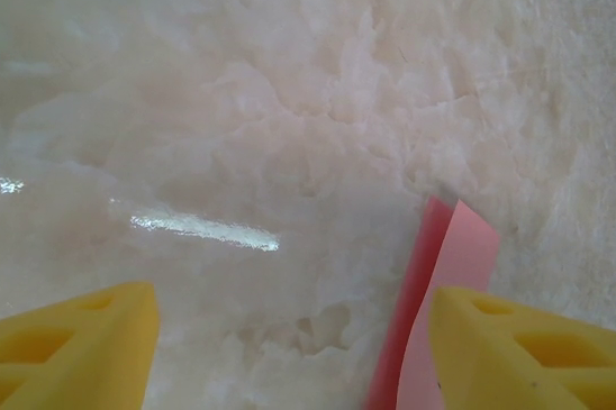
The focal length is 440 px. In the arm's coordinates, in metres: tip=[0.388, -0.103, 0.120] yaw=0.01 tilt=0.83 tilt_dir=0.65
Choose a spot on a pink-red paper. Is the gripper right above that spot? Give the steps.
Pink-red paper: at (456, 244)
Spot straight below the gripper: (115, 230)
Error right in the picture ~ 0.242 m
Error up in the picture ~ -0.037 m
Picture right, in the arm's axes = (cos(yaw), sin(yaw)) = (cos(0.01), sin(0.01)) = (1.000, 0.010)
Picture up, in the arm's axes = (-sin(yaw), cos(yaw)) = (-0.010, 1.000)
Move = error right * picture right + error up * picture up = 0.242 * (1.000, 0.010) + (-0.037) * (-0.010, 1.000) = (0.242, -0.035) m
Goal = tip + move = (0.388, -0.103) + (0.242, -0.035) = (0.630, -0.138) m
Length of the move = sqrt(0.242**2 + (-0.035)**2) = 0.245 m
Lined up (within 0.02 m)? 0.245 >= 0.02, so no
